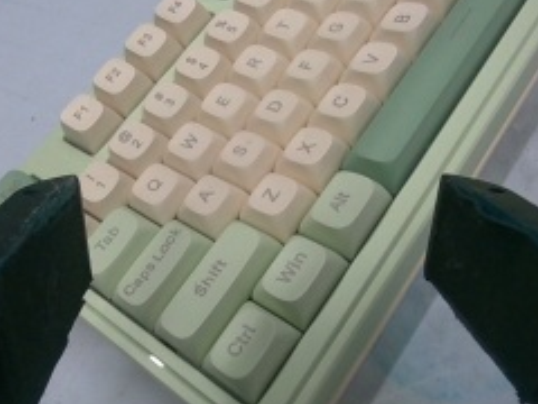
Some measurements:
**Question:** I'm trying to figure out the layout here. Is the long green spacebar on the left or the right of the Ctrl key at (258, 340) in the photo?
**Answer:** right

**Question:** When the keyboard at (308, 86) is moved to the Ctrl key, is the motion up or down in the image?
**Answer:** down

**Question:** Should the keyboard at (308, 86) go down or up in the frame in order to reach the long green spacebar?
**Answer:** down

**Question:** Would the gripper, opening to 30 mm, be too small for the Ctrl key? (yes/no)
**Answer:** no

